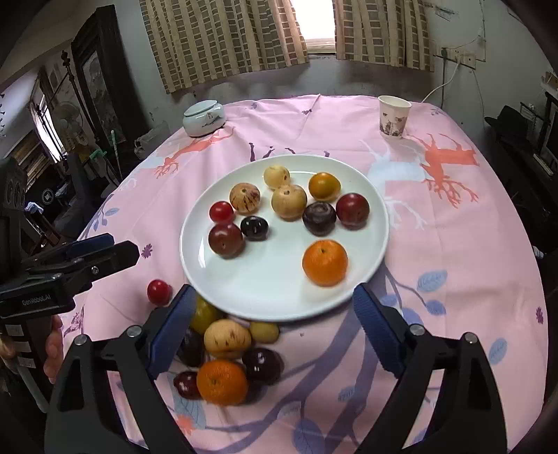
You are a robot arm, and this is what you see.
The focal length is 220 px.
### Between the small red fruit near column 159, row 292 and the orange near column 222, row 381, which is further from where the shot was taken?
the small red fruit

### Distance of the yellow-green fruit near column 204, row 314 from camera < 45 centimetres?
yes

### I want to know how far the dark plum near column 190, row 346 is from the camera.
around 17 centimetres

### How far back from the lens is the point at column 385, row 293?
around 19 centimetres

